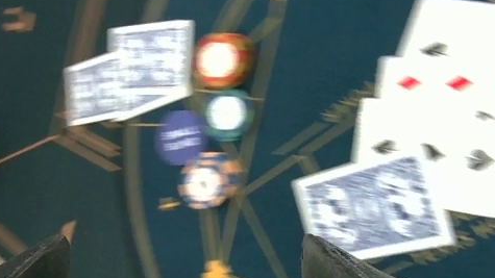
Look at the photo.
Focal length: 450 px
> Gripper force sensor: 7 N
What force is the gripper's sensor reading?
7 N
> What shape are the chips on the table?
Round, like discs
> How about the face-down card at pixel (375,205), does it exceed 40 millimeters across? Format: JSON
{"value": true}
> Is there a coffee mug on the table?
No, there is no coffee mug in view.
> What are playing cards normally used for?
Playing card games
